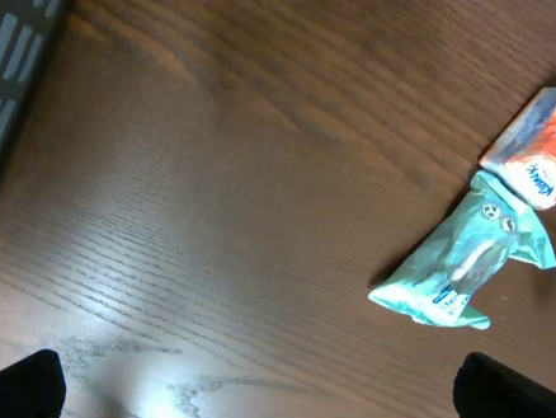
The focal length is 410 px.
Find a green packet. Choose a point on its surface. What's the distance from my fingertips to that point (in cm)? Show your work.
Where the fingertips would meet: at (252, 375), depth ≈ 9.5 cm
Green packet: at (491, 230), depth ≈ 28.2 cm
Forward = object depth - fingertip depth = 28.2 - 9.5 = 18.7 cm
Right of the fingertips ≈ 16.3 cm
Down from the fingertips ≈ -3.3 cm
Straight-line distance = sqrt(forward^2 + right^2 + down^2) = sqrt(18.7^2 + 16.3^2 + (-3.3)^2) = 25.0 cm
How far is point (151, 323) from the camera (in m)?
0.302
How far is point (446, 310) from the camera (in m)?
0.288
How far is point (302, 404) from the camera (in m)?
0.333
